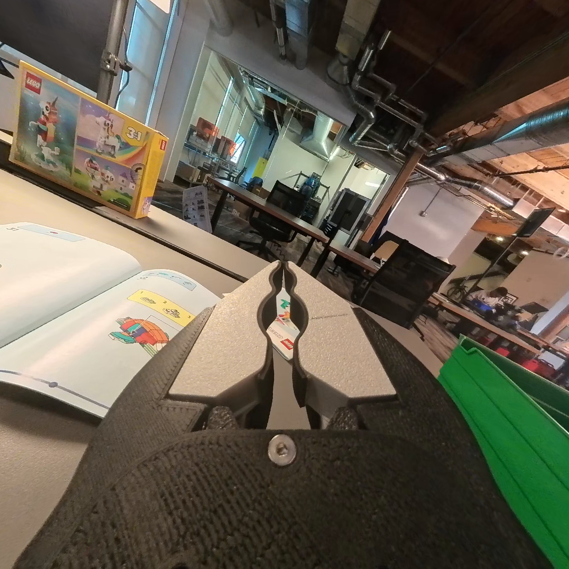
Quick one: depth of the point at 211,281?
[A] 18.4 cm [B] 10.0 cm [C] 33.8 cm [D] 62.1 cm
C
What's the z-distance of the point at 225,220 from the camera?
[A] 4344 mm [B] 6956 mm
A
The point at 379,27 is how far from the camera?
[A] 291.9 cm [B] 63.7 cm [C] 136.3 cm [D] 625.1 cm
A
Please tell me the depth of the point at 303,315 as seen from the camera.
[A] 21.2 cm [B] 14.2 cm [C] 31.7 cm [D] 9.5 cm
D
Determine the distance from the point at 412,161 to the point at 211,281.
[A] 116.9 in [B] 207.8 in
B
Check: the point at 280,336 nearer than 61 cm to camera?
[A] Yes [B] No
A
